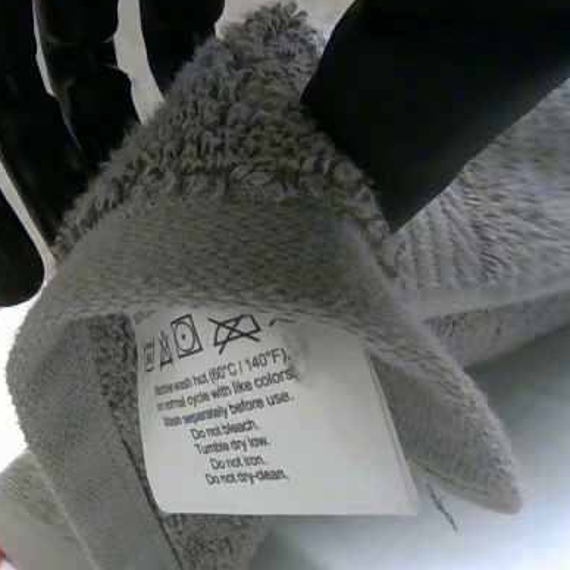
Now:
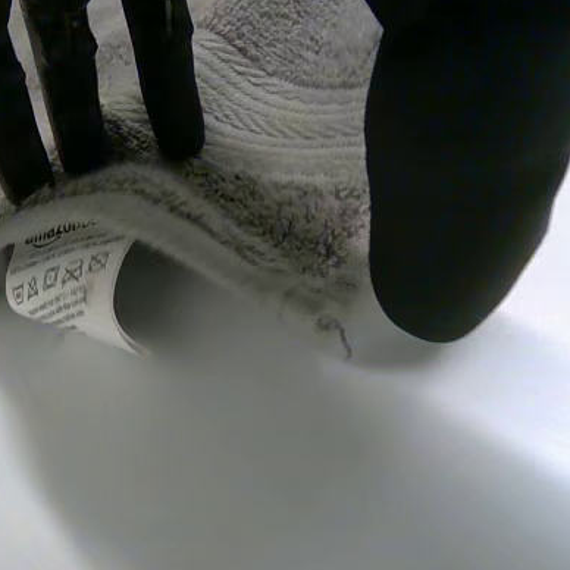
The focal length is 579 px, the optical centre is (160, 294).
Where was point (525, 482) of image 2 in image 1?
out of view
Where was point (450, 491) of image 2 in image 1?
out of view
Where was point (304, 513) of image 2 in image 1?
out of view
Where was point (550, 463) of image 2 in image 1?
out of view
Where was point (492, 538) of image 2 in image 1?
out of view
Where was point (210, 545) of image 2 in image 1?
out of view
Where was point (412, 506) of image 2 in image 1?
out of view
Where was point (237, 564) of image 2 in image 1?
out of view
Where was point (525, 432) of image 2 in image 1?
out of view
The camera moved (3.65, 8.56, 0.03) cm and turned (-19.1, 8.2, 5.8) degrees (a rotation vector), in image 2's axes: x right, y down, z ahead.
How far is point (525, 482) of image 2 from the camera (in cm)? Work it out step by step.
Same point in image 1: out of view, so can't triangulate
Estimated depth ≈ 14.3 cm
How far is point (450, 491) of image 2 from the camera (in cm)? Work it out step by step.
Same point in image 1: out of view, so can't triangulate
Estimated depth ≈ 14.7 cm
